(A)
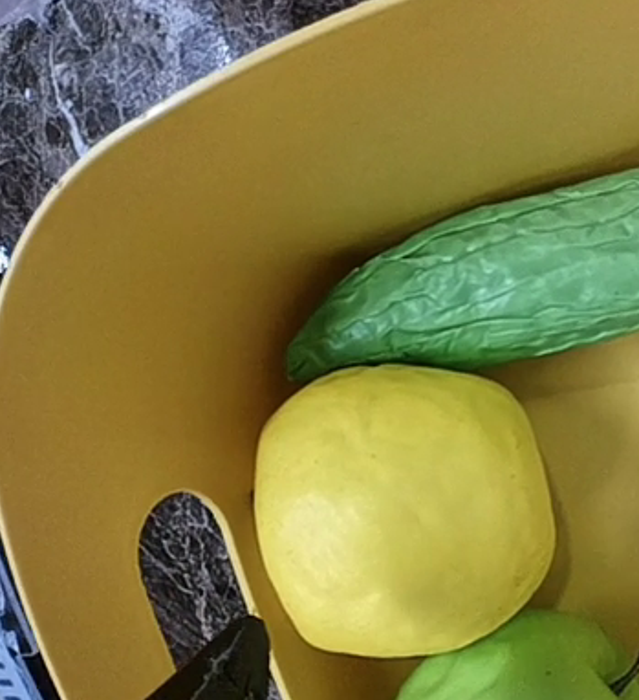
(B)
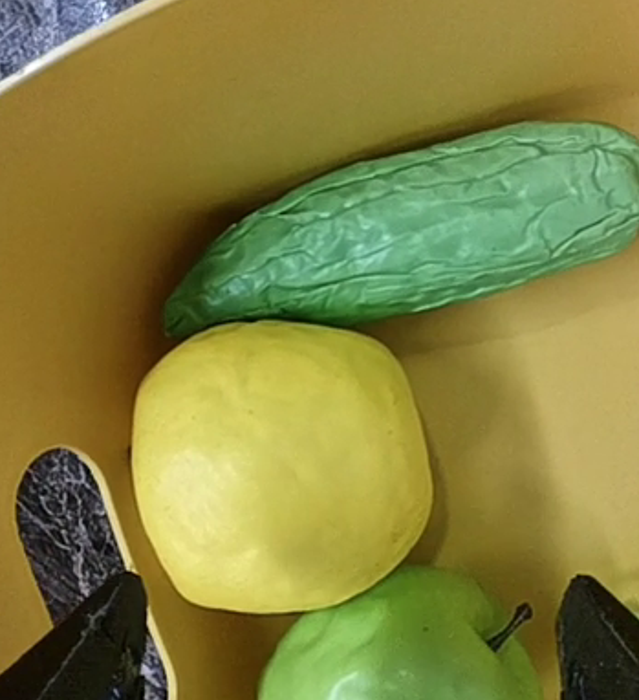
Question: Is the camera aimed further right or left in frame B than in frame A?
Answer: Right.

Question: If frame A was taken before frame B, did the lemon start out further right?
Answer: Yes.

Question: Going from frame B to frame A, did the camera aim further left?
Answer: Yes.

